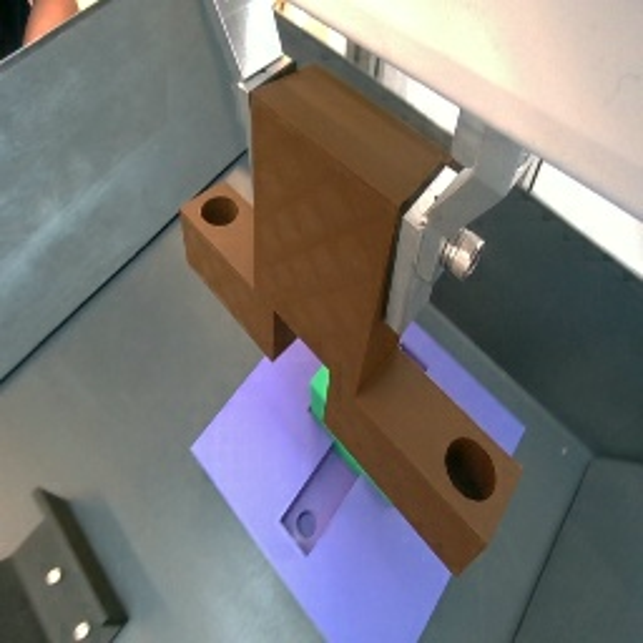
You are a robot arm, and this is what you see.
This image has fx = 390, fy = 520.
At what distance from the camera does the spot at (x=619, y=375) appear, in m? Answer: 0.366
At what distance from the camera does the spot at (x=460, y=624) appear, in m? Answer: 0.364
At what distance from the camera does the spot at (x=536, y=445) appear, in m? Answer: 0.426
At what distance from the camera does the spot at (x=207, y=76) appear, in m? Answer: 0.556
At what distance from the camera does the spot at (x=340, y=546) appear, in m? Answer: 0.341
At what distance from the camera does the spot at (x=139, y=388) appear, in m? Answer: 0.455
